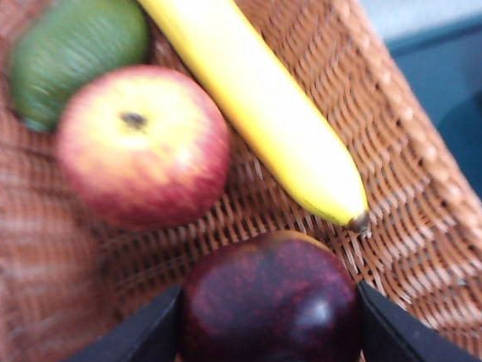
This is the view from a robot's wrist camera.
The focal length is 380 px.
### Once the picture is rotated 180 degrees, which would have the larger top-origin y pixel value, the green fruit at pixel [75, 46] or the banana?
the green fruit

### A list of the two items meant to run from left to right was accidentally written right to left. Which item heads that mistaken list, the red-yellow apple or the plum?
the plum

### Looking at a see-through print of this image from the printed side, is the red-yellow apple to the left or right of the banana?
left

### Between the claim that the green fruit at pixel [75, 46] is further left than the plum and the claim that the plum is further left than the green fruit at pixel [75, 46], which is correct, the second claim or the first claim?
the first claim

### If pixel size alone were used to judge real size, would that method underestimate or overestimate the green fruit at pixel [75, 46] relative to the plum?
underestimate

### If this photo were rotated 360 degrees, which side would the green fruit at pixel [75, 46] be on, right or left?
left

